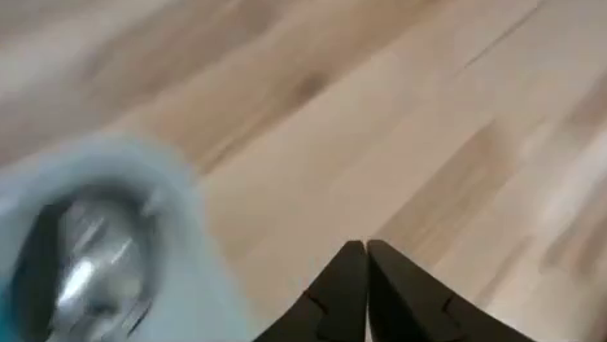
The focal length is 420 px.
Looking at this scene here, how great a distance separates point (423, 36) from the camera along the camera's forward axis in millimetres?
279

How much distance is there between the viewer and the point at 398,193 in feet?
0.853

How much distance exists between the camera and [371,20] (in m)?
0.261

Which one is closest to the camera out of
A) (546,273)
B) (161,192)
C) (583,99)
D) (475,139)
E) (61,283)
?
(61,283)

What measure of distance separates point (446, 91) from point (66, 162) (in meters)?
0.229

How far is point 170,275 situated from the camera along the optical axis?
0.196 m

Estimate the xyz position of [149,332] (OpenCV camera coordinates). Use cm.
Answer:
(-6.9, 7.3, 19.0)

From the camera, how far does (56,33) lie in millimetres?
186

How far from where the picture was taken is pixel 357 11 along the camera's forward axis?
25.6 cm

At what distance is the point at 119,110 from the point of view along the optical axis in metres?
0.194

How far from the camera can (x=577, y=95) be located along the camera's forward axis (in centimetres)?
35.6

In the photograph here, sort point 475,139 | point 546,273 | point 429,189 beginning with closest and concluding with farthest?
point 429,189, point 475,139, point 546,273

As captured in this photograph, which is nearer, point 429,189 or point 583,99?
point 429,189

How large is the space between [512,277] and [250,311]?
0.204 meters

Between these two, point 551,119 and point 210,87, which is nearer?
point 210,87

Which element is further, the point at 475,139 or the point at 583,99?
the point at 583,99

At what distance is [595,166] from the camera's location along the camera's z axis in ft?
1.186

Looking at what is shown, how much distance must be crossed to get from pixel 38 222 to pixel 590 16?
45.6cm

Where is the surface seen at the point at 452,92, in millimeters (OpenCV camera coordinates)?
(104, -55, 287)

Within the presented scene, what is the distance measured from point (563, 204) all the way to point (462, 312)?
1.090 ft

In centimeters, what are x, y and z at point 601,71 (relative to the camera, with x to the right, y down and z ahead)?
(28.0, -9.4, 37.6)

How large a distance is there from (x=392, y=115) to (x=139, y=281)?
0.556 ft

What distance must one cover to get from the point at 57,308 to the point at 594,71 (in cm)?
44.4
